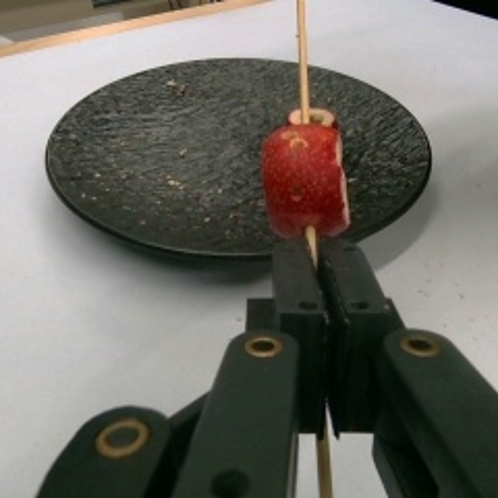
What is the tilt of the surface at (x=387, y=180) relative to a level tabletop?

19°

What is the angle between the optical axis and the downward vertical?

46°

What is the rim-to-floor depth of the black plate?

1.4 centimeters

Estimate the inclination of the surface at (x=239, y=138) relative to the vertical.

87°

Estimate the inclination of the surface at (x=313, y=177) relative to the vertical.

33°

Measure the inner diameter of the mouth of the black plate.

18.9 centimeters

